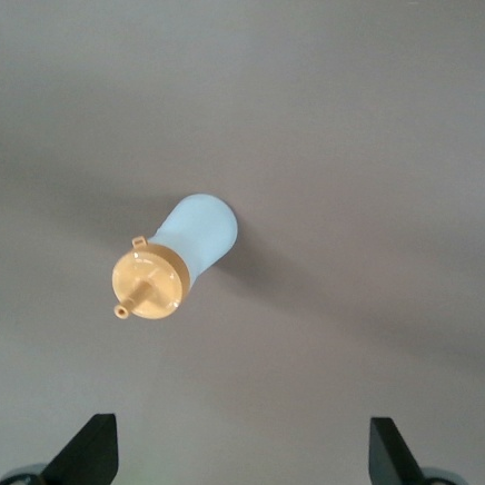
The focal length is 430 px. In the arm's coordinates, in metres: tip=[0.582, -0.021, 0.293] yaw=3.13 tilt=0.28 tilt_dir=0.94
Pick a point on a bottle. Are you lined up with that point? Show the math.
Bottle: pixel (155, 275)
Where the gripper would land: (309, 230)
Error right in the picture ~ -0.096 m
Error up in the picture ~ 0.006 m (as if seen from straight overhead; perspective puts the point's pixel below the landing spot)
Picture right, in the arm's axes = (cos(yaw), sin(yaw)) = (cos(3.13), sin(3.13)) = (-1.000, 0.012)
Picture up, in the arm's axes = (-sin(yaw), cos(yaw)) = (-0.012, -1.000)
Move = error right * picture right + error up * picture up = -0.096 * (-1.000, 0.012) + 0.006 * (-0.012, -1.000) = (0.096, -0.007) m
New position = tip + move = (0.582, -0.021) + (0.096, -0.007) = (0.678, -0.028) m
Distance to move = sqrt(0.096**2 + (-0.007)**2) = 0.096 m
Lined up (within 0.02 m)? 0.096 >= 0.02, so no
